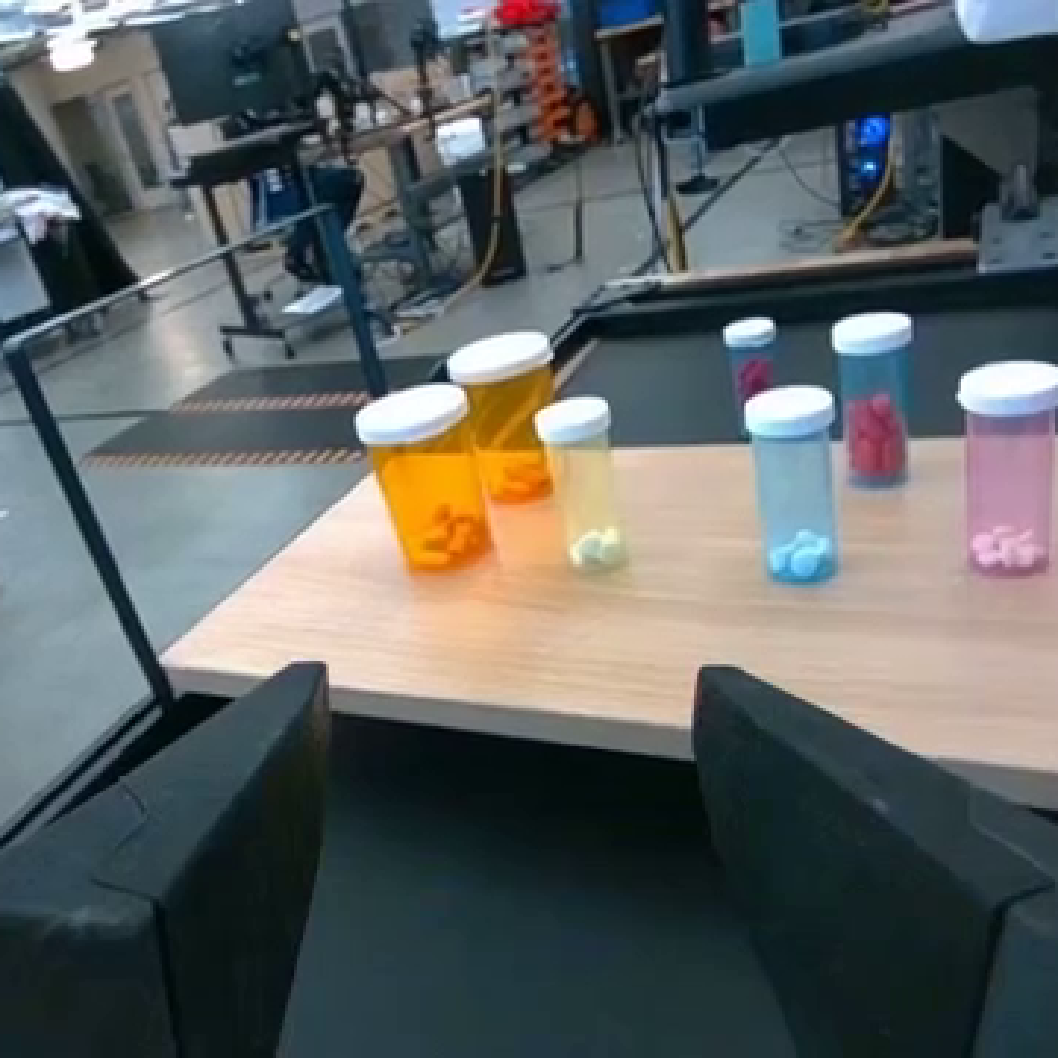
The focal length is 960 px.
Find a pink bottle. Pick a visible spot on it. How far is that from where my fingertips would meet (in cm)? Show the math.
Where the fingertips would meet: pixel (516, 703), depth ≈ 11.0 cm
Pink bottle: pixel (1012, 395), depth ≈ 26.7 cm
Forward = object depth - fingertip depth = 26.7 - 11.0 = 15.7 cm
Right of the fingertips ≈ 15.5 cm
Down from the fingertips ≈ -5.9 cm
Distance = √(forward² + right² + down²) = √(15.7² + 15.5² + (-5.9)²) = 22.8 cm
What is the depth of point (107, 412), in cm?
307.5
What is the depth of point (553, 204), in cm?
356.0
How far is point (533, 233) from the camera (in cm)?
346.9
